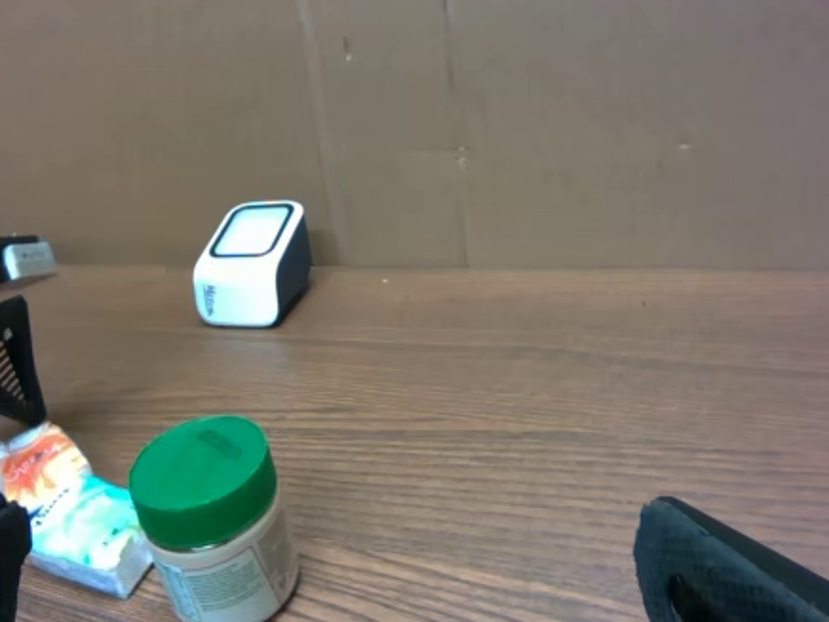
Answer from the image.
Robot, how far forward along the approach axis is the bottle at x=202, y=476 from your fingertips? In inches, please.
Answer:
5.7 in or so.
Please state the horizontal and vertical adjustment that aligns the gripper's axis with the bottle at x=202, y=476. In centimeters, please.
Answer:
The sideways and vertical offset from the gripper's axis to the bottle at x=202, y=476 is 6.3 cm left and 11.4 cm down.
